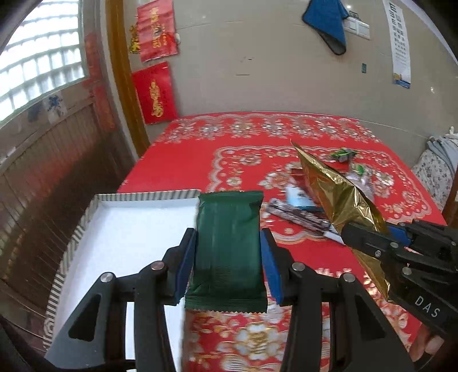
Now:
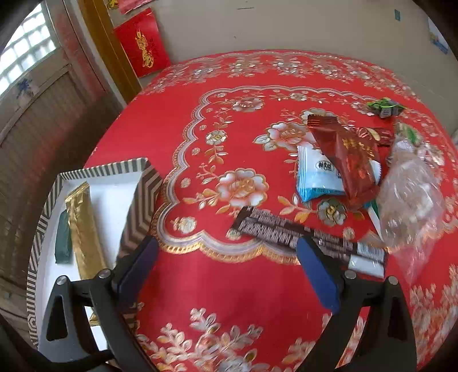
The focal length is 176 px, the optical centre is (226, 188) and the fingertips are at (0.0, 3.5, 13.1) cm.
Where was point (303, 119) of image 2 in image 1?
[287, 170]
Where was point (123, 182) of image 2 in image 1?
[172, 206]
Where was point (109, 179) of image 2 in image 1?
[155, 203]
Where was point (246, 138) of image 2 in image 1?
[254, 182]
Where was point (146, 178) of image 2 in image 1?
[199, 204]
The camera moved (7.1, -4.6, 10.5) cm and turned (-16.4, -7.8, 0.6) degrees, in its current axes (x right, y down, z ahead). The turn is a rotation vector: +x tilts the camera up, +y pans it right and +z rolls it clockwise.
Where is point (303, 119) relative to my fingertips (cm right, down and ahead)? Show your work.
Match in image 1: (287, 170)
Lens distortion: too large to triangulate
Depth by eye ≈ 20.4 cm
Right of the camera ≈ 10.1 cm
Down from the camera ≈ -9.1 cm
From the fingertips = (right, down, depth) − fingertips = (10.1, -9.1, 20.4) − (0.0, 3.5, 13.1) = (10.1, -12.6, 7.3) cm
Is that point where the fingertips would close? no
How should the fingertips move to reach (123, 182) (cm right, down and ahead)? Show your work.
Match in image 1: (172, 206)
Lens distortion: too large to triangulate
Depth by eye ≈ 18.9 cm
Right of the camera ≈ -12.6 cm
Down from the camera ≈ -0.8 cm
From the fingertips = (right, down, depth) − fingertips = (-12.6, -0.8, 18.9) − (0.0, 3.5, 13.1) = (-12.6, -4.3, 5.8) cm
Is that point where the fingertips would close? no
